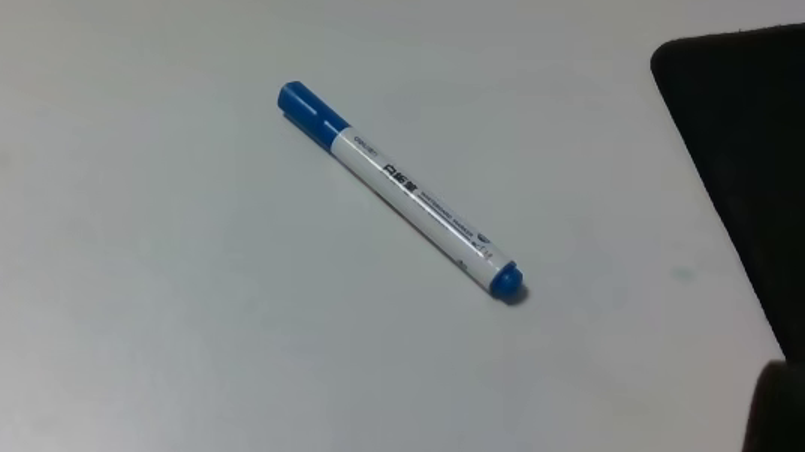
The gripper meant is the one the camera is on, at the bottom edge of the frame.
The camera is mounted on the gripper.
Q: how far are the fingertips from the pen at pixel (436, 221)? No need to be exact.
Approximately 0.26 metres.
